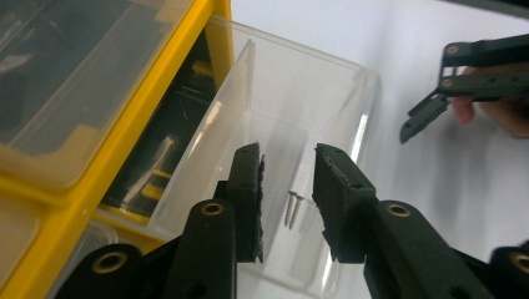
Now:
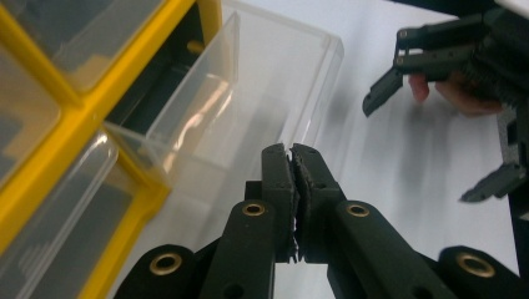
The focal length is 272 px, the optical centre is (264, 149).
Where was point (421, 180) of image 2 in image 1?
[458, 213]
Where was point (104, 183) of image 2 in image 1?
hidden
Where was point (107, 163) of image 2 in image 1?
hidden
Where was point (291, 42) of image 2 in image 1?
[316, 73]
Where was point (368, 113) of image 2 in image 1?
[404, 141]
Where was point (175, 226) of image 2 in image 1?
hidden
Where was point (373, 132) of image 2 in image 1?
[403, 157]
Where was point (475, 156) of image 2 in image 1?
[520, 182]
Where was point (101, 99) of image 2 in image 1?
[92, 187]
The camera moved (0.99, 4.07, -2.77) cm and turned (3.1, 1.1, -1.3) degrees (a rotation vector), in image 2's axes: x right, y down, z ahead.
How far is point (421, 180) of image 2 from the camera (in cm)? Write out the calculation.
Match in image 1: (458, 213)
Lens distortion: small
Corrected for the turn = (458, 213) rotated by (-3.1, -1.1, 1.3) degrees = (451, 232)
Disparity in y = 232 - 180 = 52 px
Pixels from centre = 232 - 149 = 83 px
Depth = (focal length * move down - pixels from centre * move ahead) / disparity = (272 * 4.07 - 83 * (-2.77)) / 52 = (1107.04 - (-229.91)) / 52 = 1336.95 / 52 = 25.7 cm
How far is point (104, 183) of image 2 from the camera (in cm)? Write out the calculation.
Match in image 1: hidden, so can't triangulate
Estimated depth ≈ 15.7 cm
